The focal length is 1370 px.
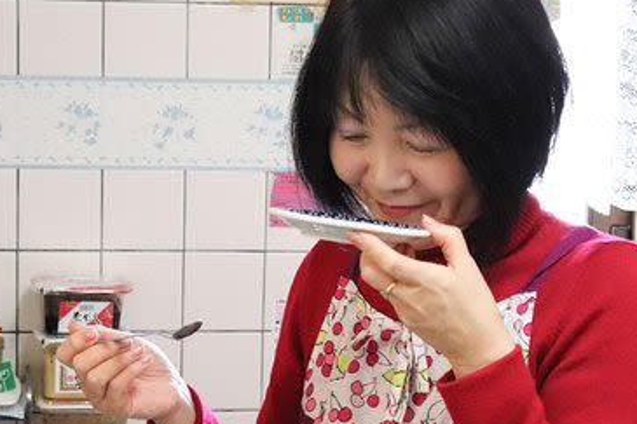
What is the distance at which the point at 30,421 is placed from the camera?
232 centimetres

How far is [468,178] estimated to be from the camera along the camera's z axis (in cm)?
116

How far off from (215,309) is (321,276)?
3.32ft

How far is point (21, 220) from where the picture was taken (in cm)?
229

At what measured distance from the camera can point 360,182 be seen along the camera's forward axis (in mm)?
1187

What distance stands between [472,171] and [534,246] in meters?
0.10

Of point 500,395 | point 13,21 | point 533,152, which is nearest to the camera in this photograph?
point 500,395

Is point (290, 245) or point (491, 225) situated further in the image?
point (290, 245)

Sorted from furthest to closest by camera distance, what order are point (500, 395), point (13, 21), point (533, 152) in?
point (13, 21) → point (533, 152) → point (500, 395)

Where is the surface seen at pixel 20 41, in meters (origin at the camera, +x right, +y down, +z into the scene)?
(-0.49, -0.28, 2.26)

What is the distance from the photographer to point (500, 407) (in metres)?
1.00

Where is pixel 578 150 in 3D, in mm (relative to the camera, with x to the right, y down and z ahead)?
(483, -113, 2540)

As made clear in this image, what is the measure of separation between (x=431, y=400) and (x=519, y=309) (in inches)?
4.9

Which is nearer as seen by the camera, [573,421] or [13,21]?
[573,421]

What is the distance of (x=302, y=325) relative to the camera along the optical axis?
136 centimetres

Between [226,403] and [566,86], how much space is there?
1310 millimetres

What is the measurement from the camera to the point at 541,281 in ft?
3.82

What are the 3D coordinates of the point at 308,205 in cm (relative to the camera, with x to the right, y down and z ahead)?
(-2, -1, 228)

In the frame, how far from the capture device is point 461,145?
1135 mm

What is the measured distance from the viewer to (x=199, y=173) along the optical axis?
2.32 meters

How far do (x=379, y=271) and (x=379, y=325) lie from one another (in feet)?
0.82

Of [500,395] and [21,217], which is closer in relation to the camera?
[500,395]

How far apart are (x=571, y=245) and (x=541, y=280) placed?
0.04m
